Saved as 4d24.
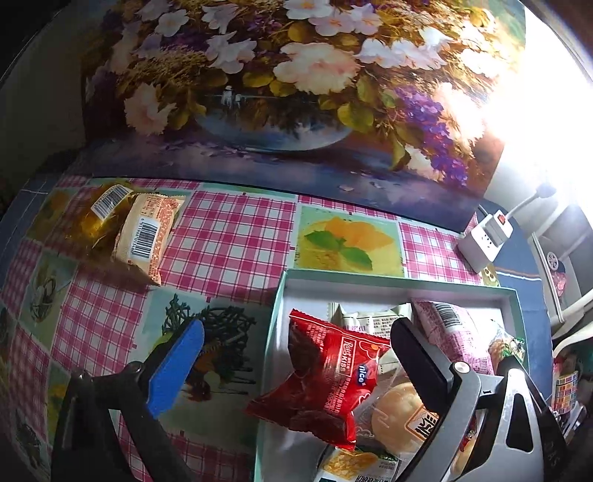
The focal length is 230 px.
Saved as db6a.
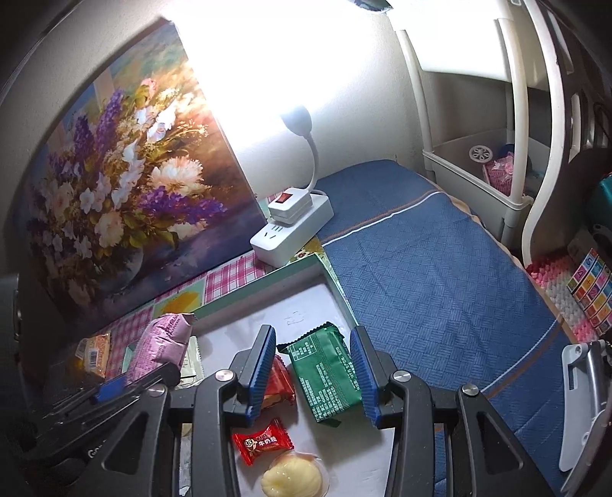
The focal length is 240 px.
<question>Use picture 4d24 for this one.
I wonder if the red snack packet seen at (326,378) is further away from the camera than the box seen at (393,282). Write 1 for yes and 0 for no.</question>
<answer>0</answer>
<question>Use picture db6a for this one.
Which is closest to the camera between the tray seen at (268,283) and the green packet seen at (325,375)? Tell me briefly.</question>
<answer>Going with the green packet.</answer>
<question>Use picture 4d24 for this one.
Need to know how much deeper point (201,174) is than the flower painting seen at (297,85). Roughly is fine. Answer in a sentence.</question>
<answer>The gap is 3 in.</answer>
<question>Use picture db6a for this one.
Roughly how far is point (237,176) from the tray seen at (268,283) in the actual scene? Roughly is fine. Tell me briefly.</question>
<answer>Looks like 6 in.</answer>
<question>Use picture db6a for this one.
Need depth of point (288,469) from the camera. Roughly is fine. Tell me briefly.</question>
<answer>Depth: 4 in.</answer>
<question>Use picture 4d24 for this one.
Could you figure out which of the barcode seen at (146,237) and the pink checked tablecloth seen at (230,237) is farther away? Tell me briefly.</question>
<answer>Probably the pink checked tablecloth.</answer>
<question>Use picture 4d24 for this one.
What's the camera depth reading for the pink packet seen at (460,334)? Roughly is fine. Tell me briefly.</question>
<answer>Around 5 in.</answer>
